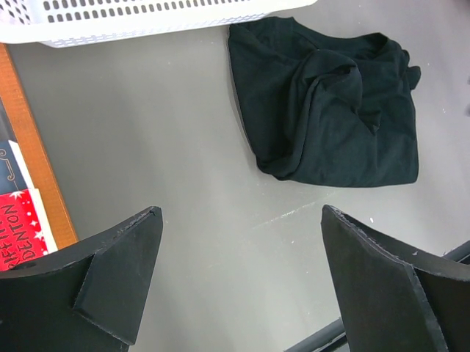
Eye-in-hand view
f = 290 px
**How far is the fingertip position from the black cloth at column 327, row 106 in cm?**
29.7 cm in a straight line.

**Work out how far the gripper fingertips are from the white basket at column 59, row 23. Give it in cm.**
Distance is 23.3 cm.

